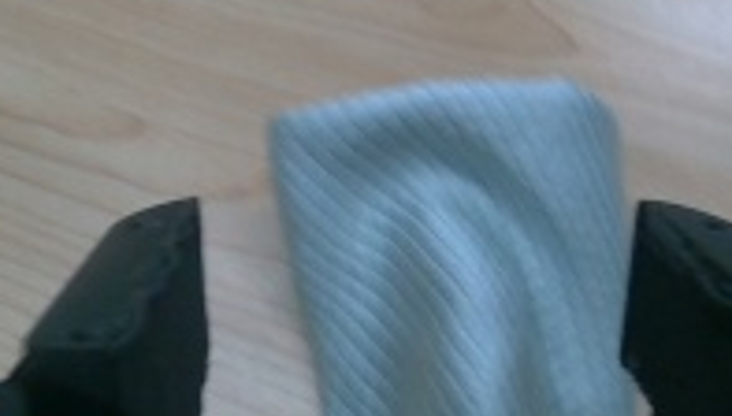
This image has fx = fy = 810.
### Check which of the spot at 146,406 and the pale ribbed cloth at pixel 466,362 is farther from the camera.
That's the pale ribbed cloth at pixel 466,362.

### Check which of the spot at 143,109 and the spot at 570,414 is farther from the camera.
That's the spot at 143,109.

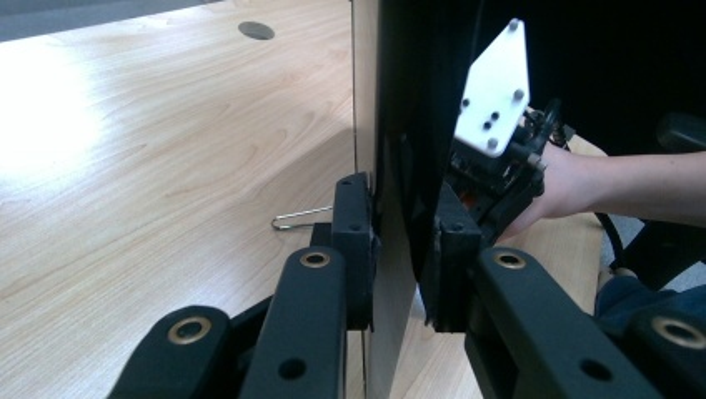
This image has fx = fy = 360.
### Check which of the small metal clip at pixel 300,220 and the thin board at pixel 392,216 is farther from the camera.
That's the small metal clip.

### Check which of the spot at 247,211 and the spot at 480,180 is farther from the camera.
That's the spot at 247,211.

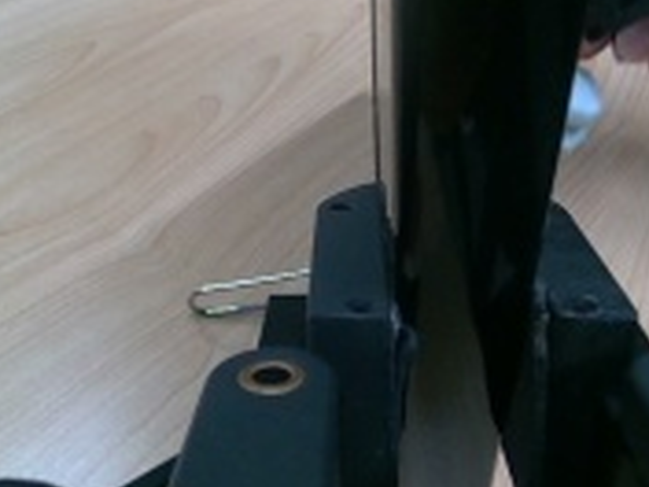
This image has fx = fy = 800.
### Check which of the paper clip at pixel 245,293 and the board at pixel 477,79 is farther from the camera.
That's the paper clip.

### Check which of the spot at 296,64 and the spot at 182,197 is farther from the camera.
That's the spot at 296,64.

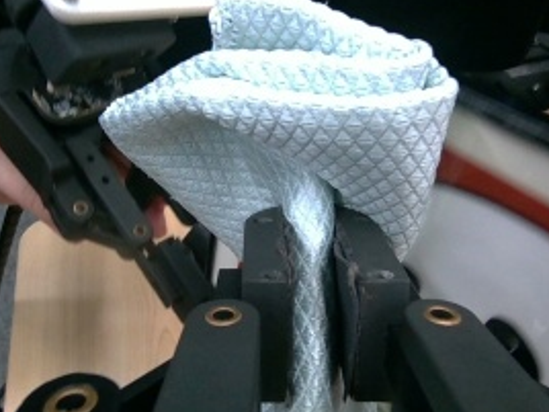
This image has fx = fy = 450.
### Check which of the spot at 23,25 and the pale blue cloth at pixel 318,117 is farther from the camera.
That's the spot at 23,25.

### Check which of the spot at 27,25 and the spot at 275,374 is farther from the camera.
That's the spot at 27,25.

